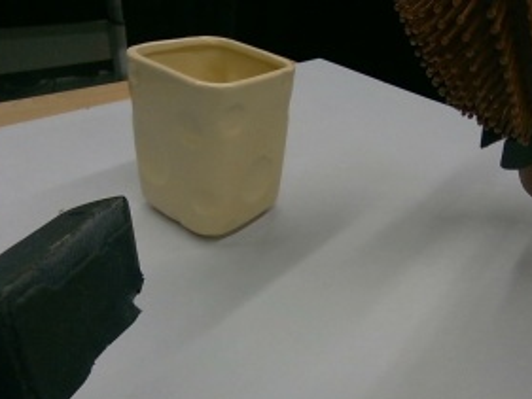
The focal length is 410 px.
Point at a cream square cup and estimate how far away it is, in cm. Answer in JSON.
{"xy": [211, 86], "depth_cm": 21.5}
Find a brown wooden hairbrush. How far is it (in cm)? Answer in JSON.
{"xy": [500, 48], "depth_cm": 17.0}
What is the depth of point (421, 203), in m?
0.37
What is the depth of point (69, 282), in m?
0.07
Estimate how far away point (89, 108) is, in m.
0.42
